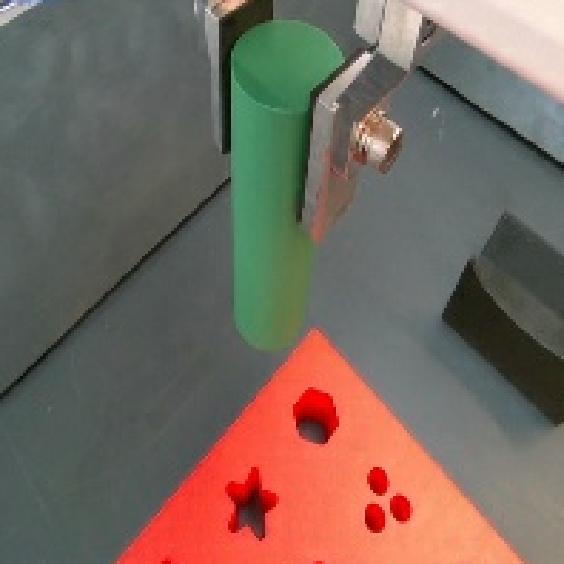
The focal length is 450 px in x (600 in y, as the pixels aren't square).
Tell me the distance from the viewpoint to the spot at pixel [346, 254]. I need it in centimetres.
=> 47.5 centimetres.
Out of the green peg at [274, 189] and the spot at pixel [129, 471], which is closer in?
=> The green peg at [274, 189].
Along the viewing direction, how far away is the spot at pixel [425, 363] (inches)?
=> 16.8 inches.
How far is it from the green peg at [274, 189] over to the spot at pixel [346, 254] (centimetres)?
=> 34.3 centimetres.
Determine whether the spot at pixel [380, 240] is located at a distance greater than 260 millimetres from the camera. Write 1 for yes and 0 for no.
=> 1
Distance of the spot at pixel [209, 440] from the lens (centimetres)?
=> 38.7 centimetres.
